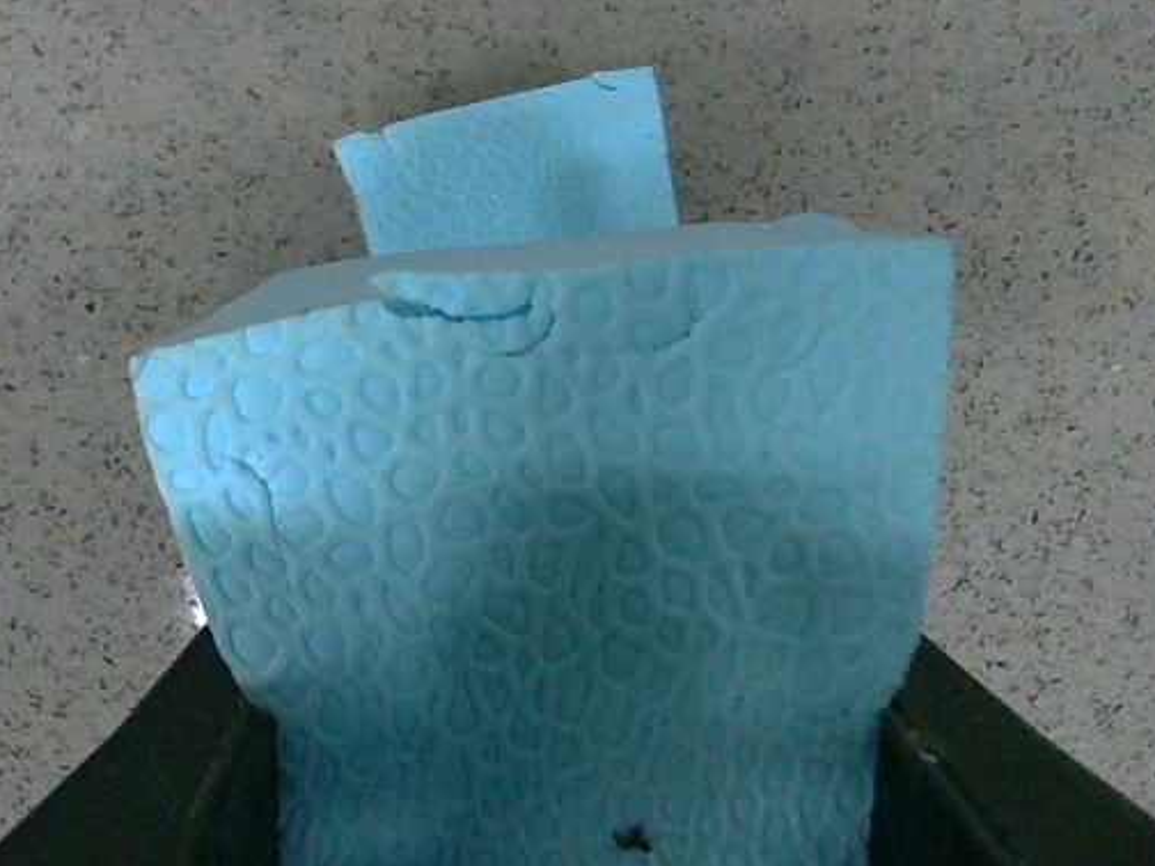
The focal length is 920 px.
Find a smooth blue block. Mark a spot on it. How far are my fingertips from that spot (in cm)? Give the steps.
Where the fingertips would meet: at (542, 539), depth: about 10.2 cm
Smooth blue block: at (555, 163), depth: about 17.0 cm
Ahead = object depth - fingertip depth = 17.0 - 10.2 = 6.8 cm
Right of the fingertips: about 1.0 cm
Down from the fingertips: about -5.7 cm
Distance = sqrt(ahead^2 + right^2 + down^2) = sqrt(6.8^2 + 1.0^2 + (-5.7)^2) = 8.9 cm
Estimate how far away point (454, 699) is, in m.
0.07
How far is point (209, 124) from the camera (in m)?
0.23
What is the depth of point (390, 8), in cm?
22.6
